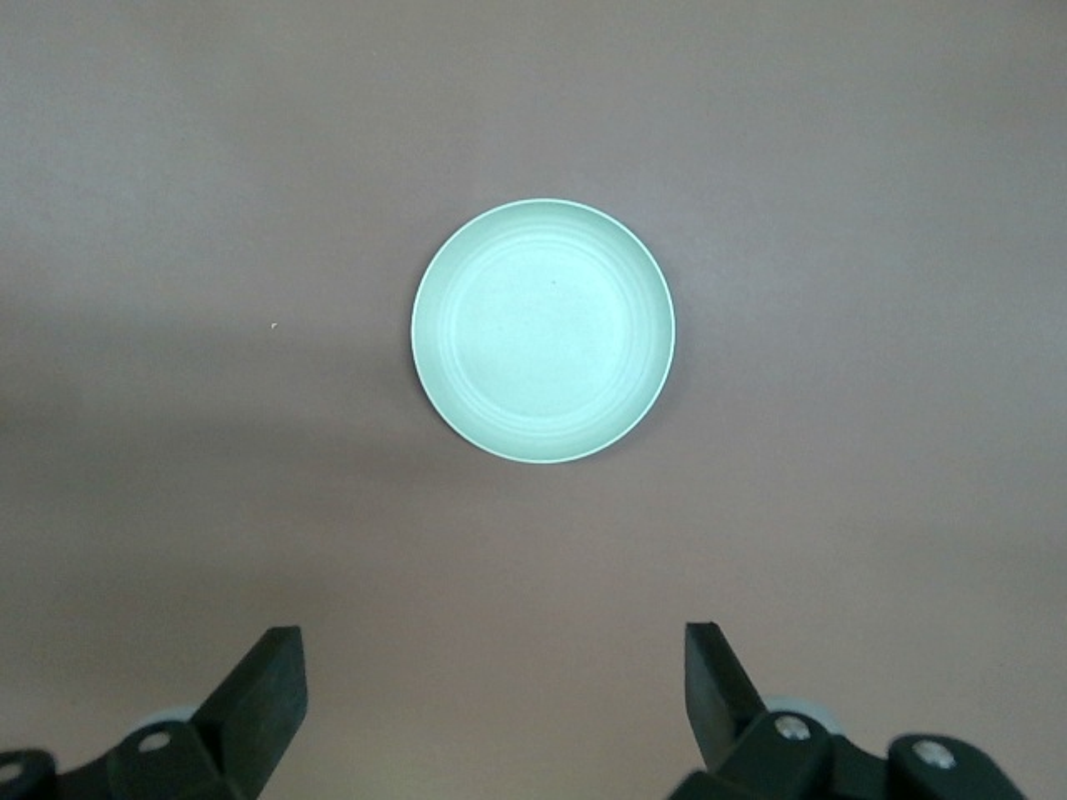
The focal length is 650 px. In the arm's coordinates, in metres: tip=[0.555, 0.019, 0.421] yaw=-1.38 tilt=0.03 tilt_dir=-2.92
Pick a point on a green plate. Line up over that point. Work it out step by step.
Green plate: pixel (542, 320)
Where the gripper would land: (520, 403)
Gap right in the picture: about 0.020 m
Gap up in the picture: about 0.073 m
Picture right, in the arm's axes = (cos(yaw), sin(yaw)) = (cos(-1.38), sin(-1.38)) = (0.190, -0.982)
Picture up, in the arm's axes = (-sin(yaw), cos(yaw)) = (0.982, 0.190)
Move = gap right * picture right + gap up * picture up = 0.020 * (0.190, -0.982) + 0.073 * (0.982, 0.190) = (0.075, -0.006) m
New position = tip + move = (0.555, 0.019) + (0.075, -0.006) = (0.630, 0.013) m
Length of the move = sqrt(0.075^2 + (-0.006)^2) = 0.075 m
Already lined up (within 0.02 m)? 0.075 >= 0.02, so no
